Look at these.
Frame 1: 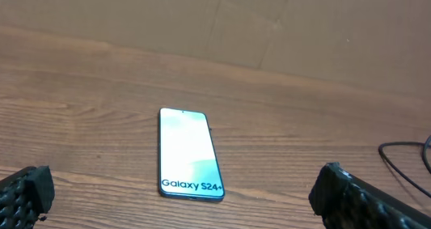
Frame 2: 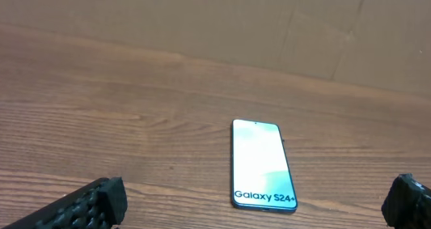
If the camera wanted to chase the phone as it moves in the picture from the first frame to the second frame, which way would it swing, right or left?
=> right
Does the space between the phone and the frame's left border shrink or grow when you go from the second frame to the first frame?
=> shrink
